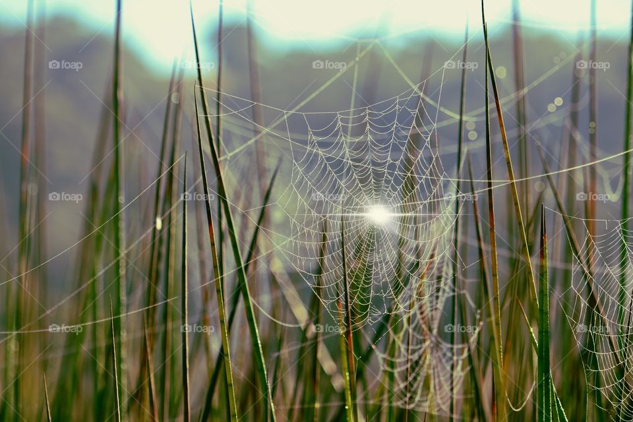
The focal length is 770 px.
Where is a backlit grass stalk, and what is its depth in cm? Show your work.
Position in the image: (233, 242)
Edge pixels: (194, 22), (273, 417)
Apparent size = sqrt((273 - 194)**2 + (417 - 22)**2) = 403 px
Real size ~ 42.0 cm
Depth = focal length * real size / apparent size = 770 * 42.0 / 403 = 80.2 cm
